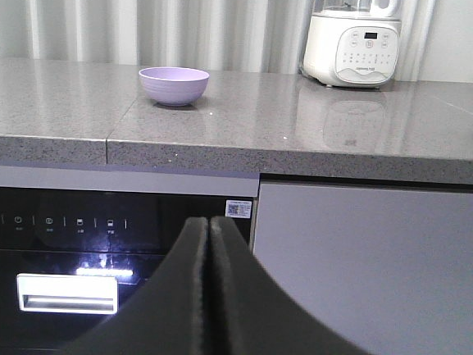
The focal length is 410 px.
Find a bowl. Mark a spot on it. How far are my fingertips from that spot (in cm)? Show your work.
Where the fingertips would meet: pixel (211, 247), depth ≈ 12.0 cm
Bowl: pixel (175, 85), depth ≈ 72.5 cm
Ahead = object depth − fingertip depth = 72.5 − 12.0 = 60.5 cm
Right of the fingertips ≈ -6.4 cm
Down from the fingertips ≈ -13.7 cm
Distance = √(ahead² + right² + down²) = √(60.5² + (-6.4)² + (-13.7)²) = 62.4 cm
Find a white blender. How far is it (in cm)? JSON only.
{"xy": [357, 24], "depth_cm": 94.8}
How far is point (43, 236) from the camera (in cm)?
65.5
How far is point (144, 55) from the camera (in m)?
1.203
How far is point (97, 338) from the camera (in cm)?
6.2
